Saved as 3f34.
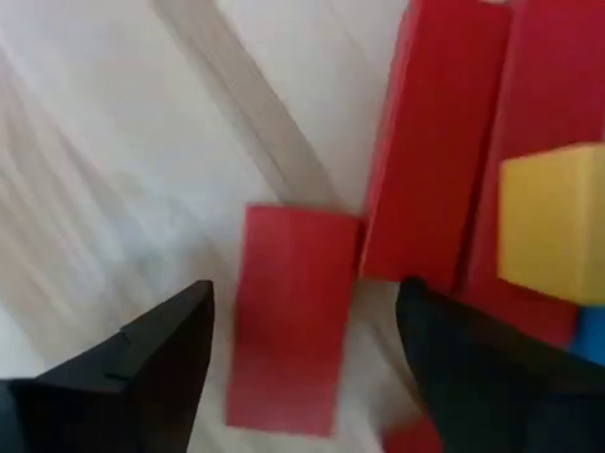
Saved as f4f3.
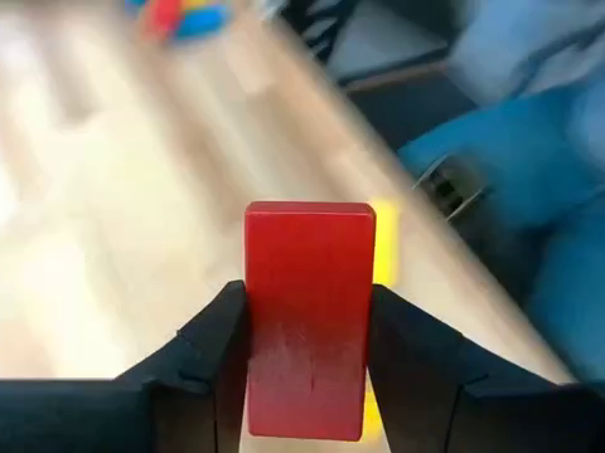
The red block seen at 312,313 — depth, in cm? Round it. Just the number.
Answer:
10
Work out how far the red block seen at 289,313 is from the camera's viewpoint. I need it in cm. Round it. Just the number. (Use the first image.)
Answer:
10
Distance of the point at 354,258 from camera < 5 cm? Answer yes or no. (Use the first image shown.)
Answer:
no
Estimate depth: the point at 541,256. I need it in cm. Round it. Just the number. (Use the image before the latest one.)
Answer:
9
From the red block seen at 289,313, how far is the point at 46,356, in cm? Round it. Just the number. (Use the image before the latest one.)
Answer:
7
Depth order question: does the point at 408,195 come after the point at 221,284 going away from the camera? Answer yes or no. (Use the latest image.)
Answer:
yes
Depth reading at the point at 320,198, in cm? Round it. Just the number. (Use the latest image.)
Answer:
36
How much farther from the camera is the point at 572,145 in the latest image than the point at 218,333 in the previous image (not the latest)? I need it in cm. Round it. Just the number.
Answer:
61
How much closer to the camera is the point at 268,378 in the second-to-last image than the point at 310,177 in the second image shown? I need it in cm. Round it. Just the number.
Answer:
27
